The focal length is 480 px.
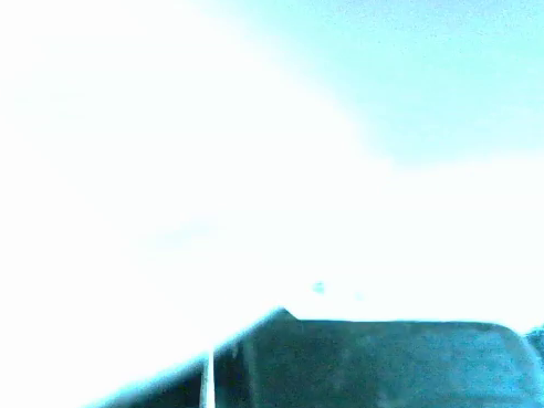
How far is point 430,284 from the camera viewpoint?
19.1 cm

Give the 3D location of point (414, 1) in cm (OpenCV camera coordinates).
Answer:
(5.0, -7.2, 17.5)

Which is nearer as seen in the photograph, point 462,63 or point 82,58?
point 82,58

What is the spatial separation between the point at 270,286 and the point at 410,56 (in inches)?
3.87

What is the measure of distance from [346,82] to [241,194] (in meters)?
0.06

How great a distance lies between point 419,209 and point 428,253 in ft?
0.06

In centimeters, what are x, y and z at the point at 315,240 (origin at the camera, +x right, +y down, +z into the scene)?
(1.6, 1.4, 18.1)

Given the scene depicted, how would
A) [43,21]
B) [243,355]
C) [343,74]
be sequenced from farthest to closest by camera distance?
[343,74]
[43,21]
[243,355]

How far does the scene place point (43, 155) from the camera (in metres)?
0.16

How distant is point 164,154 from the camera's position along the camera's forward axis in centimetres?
16.5

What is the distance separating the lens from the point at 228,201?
0.17 m

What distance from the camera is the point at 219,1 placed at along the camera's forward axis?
0.522 feet

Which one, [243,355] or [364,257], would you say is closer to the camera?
[243,355]

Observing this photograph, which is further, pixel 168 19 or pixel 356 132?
pixel 356 132

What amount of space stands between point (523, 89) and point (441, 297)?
8.6 cm

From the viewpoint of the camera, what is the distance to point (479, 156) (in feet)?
0.63

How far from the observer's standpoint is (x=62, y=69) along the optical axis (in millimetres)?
151

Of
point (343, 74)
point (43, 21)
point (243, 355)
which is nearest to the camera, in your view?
point (243, 355)

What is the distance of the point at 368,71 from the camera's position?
17.6 centimetres

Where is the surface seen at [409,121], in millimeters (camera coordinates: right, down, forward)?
(50, -31, 183)

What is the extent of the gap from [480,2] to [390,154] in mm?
63

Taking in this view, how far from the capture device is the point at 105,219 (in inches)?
6.54
